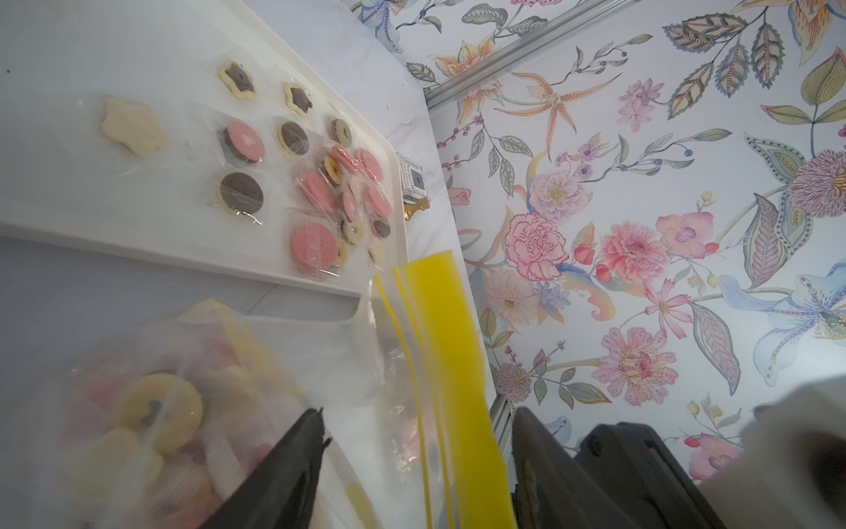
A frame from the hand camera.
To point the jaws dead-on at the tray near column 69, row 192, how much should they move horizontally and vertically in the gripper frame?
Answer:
17.7cm left / 4.8cm up
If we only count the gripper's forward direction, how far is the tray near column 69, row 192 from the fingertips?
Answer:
8.6cm
